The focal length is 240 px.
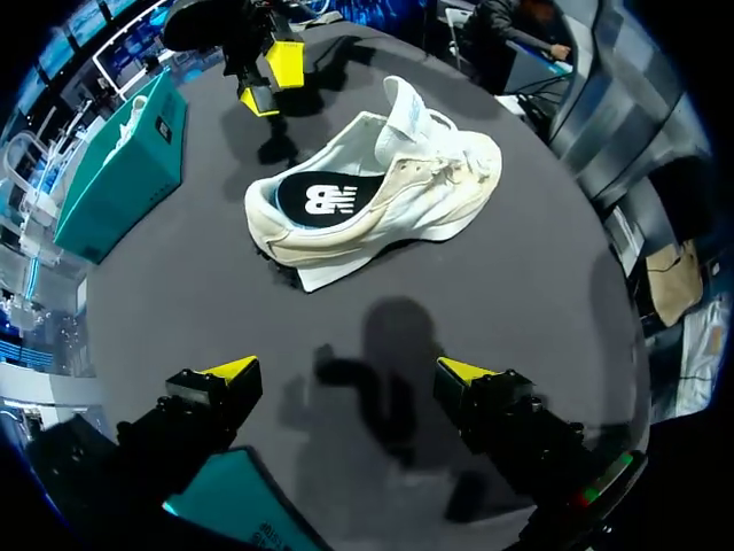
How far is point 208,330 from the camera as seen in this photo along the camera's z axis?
24.2 centimetres

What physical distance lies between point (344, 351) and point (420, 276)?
0.108m

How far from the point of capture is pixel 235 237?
0.894ft

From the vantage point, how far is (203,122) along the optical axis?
14.40 inches

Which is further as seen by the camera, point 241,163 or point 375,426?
point 241,163

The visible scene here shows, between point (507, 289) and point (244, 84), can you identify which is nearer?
point (244, 84)

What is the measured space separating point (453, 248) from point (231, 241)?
26.4 cm

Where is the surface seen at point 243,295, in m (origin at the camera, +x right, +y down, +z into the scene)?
(-0.130, 0.023, 0.251)

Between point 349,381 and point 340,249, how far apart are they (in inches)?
4.99

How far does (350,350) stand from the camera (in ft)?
0.751

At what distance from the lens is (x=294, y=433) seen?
20.7 centimetres

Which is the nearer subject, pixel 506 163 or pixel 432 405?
pixel 432 405

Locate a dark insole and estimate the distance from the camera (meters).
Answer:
(319, 198), 0.189 meters

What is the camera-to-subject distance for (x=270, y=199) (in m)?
0.160

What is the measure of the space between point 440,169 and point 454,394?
6.41 inches

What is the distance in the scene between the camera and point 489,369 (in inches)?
8.37

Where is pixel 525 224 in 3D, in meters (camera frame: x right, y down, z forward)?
(0.213, -0.065, 0.253)

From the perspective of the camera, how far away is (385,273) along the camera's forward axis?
0.248 m
